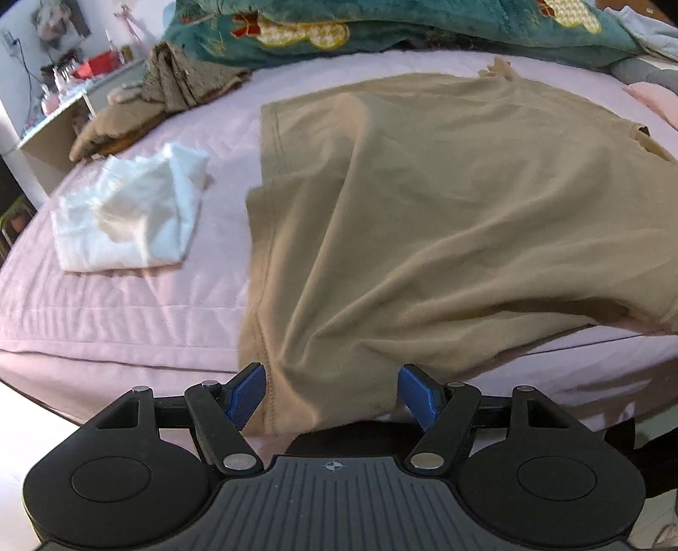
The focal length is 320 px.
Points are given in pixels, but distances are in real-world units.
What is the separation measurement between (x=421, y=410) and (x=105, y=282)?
0.899ft

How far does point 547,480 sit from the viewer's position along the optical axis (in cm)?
4.6

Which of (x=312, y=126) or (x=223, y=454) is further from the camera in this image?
(x=312, y=126)

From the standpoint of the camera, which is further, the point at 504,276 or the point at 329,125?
the point at 329,125

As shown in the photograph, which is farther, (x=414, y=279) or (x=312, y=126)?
(x=312, y=126)

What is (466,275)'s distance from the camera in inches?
6.81

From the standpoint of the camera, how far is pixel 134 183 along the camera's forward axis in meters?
0.177

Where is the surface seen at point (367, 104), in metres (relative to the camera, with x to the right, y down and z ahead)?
(0.033, -0.195, 0.285)

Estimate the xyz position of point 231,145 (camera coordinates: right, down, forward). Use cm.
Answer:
(-12.6, -17.9, 33.9)

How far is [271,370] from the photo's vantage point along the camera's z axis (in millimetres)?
163

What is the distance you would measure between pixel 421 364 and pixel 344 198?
0.359 ft

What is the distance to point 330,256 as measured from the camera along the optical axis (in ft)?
0.574

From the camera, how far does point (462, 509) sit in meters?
0.045

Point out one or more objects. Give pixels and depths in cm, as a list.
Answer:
- bed (126, 305): 21.6 cm

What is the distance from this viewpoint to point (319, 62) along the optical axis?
59.1 centimetres

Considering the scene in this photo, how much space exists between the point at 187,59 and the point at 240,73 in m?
0.132

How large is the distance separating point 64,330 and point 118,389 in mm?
101

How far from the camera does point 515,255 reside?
6.86 inches
